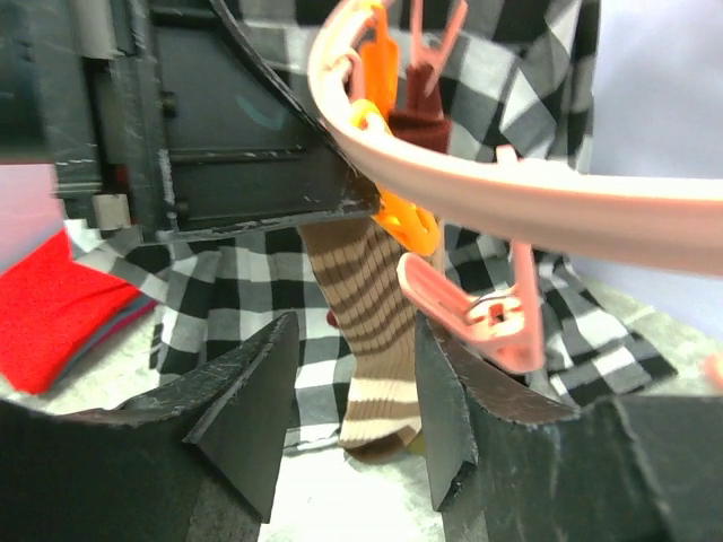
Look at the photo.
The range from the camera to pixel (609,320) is forty-eight centimetres.
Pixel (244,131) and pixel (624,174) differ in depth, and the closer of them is pixel (244,131).
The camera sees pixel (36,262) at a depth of sixty-one centimetres.
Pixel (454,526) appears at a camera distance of eight centimetres.
